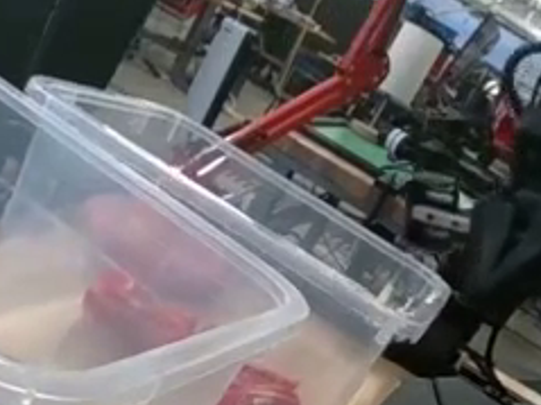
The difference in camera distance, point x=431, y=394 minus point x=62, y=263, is -351 mm.
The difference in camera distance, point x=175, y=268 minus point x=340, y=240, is -95 mm.
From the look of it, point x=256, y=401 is 433 mm from the camera.
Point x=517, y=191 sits 483 mm from the camera.
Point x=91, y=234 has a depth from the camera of 432 mm.
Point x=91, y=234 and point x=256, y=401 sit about 135 mm from each other.
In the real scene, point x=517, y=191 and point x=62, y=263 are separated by 292 mm, point to point.
